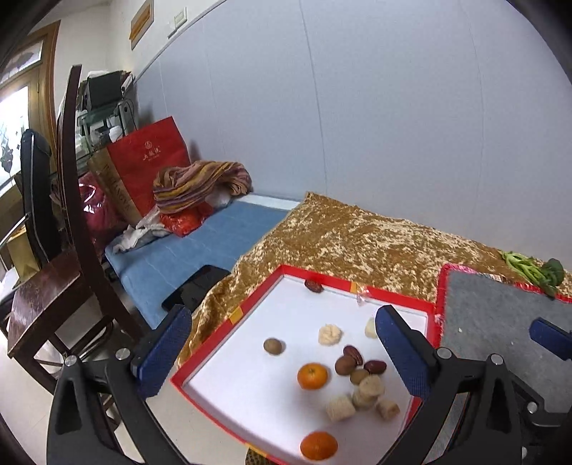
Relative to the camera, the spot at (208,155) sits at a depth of 30 inches.
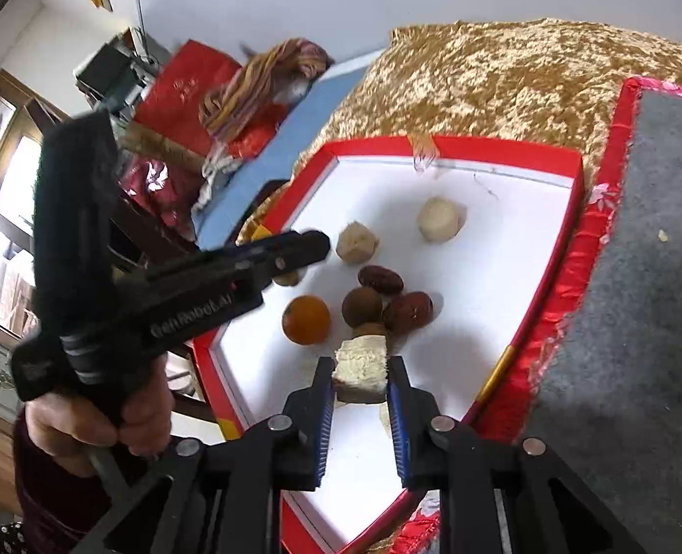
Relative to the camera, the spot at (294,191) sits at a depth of 12 inches.
